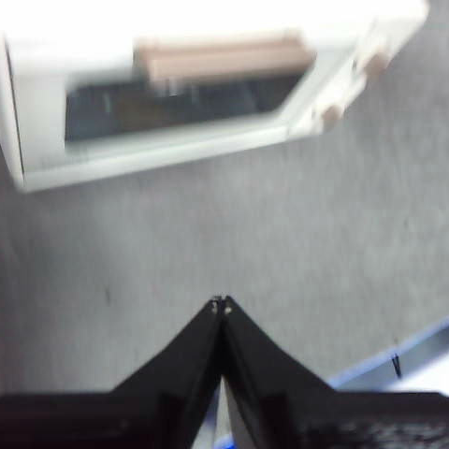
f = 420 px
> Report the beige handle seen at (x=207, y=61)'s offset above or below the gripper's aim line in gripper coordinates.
Shift 7.4 centimeters up.
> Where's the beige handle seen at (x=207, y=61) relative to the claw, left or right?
Looks like left.
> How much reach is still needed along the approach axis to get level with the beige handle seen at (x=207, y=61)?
19.6 centimeters in the pointing direction.
